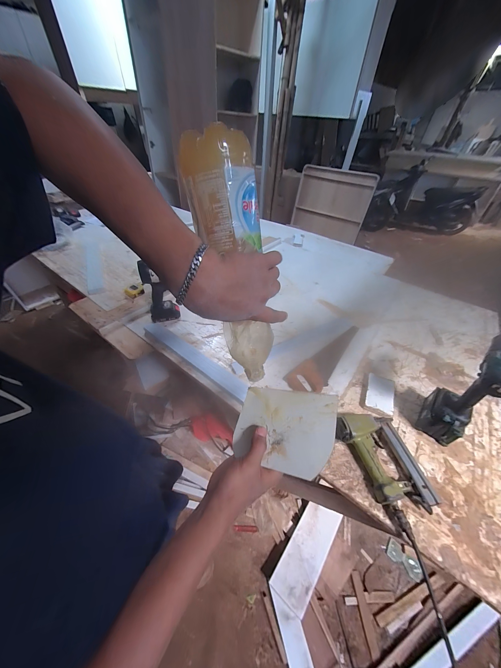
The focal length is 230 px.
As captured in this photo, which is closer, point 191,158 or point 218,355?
point 191,158

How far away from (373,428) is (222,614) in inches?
39.42

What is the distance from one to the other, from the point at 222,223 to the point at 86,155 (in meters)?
0.133

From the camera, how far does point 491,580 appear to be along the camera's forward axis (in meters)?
0.436

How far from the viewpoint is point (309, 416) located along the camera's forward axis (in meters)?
0.336

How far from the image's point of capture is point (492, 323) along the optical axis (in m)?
1.051

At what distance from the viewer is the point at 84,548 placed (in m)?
0.275

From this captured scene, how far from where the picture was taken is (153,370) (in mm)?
1447

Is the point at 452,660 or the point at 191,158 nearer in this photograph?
the point at 191,158

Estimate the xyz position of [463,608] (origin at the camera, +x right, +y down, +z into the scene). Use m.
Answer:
(0.859, 1.108, 0.913)

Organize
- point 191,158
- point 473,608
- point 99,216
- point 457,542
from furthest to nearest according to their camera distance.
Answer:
point 473,608
point 457,542
point 191,158
point 99,216

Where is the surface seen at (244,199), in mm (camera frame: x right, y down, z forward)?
(-7, -149, 252)

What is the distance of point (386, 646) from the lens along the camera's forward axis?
0.833 metres

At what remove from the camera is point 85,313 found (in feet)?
3.108

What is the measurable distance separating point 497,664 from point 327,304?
4.884 feet

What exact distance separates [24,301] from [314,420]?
2.849m

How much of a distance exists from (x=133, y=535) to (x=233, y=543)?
3.348 ft

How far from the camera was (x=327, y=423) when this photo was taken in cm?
32.0

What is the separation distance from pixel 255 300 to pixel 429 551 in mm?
640

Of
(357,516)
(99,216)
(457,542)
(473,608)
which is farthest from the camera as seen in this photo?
(473,608)

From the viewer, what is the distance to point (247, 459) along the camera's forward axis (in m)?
0.296

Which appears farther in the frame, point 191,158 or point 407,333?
point 407,333

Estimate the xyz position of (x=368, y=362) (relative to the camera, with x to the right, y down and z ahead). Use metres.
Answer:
(0.438, 0.105, 0.838)
